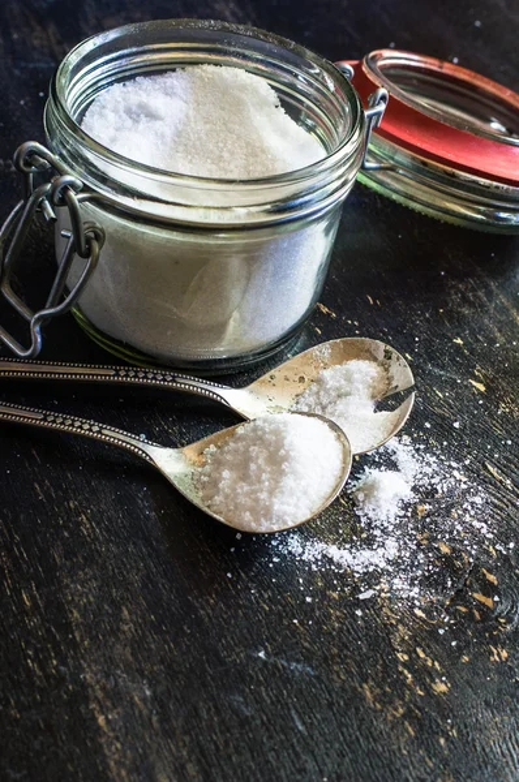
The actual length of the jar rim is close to 94 millimetres.
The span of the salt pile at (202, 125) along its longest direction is 76 millimetres.
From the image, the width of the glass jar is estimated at 107 millimetres.
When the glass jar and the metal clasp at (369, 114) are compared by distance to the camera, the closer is the glass jar.
